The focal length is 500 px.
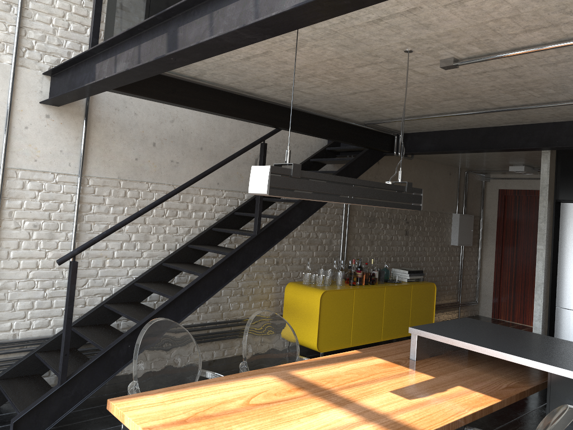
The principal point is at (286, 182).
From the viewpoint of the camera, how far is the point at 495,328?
10.3ft

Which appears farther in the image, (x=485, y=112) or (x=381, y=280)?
(x=381, y=280)

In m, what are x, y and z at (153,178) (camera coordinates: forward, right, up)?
(4.55, -1.23, 0.04)

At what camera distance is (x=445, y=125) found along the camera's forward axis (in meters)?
4.66

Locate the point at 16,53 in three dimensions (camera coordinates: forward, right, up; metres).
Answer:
(3.77, -2.06, 0.98)

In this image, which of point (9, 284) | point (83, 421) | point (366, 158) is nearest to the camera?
point (83, 421)

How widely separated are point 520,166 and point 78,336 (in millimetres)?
6041

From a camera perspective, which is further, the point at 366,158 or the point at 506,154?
the point at 506,154

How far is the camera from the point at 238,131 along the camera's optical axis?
518 cm

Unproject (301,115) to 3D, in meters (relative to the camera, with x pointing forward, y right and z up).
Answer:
(4.37, 0.13, 0.59)

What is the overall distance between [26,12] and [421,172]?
218 inches

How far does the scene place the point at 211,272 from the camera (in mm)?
3908

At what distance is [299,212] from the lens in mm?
4525

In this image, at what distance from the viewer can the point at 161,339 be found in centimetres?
257

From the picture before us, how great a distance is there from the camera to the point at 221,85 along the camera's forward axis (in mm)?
3786

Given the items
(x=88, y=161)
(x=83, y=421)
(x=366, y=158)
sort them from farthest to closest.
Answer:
1. (x=366, y=158)
2. (x=88, y=161)
3. (x=83, y=421)

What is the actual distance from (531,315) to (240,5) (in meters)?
7.88

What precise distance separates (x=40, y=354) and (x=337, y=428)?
8.73ft

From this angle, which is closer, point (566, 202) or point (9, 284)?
point (9, 284)

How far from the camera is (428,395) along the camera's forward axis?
2391mm

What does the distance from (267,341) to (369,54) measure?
177 cm

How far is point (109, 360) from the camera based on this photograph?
3.37 m

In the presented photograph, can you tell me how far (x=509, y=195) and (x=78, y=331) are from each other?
7258 mm
